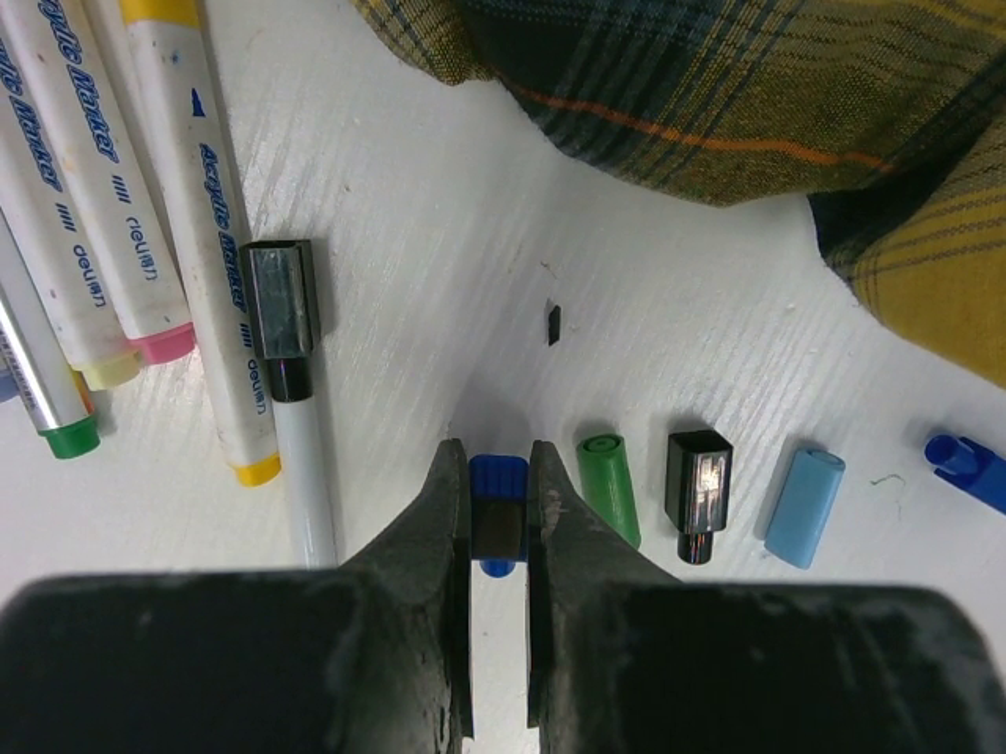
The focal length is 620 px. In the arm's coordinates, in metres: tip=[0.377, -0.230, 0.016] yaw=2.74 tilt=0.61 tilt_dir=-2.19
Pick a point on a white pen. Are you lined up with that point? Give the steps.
White pen: pixel (40, 208)
Spot straight below the gripper: (502, 454)
Error right in the picture ~ -0.087 m
Error up in the picture ~ 0.060 m
Picture right, in the arm's axes = (cos(yaw), sin(yaw)) = (cos(2.74), sin(2.74)) = (-0.920, 0.391)
Picture up, in the arm's axes = (-sin(yaw), cos(yaw)) = (-0.391, -0.920)
Move = error right * picture right + error up * picture up = -0.087 * (-0.920, 0.391) + 0.060 * (-0.391, -0.920) = (0.057, -0.089) m
Goal = tip + move = (0.377, -0.230) + (0.057, -0.089) = (0.434, -0.319) m
Distance to move = sqrt(0.057**2 + (-0.089)**2) = 0.106 m
Lined up (within 0.02 m)? 0.106 >= 0.02, so no
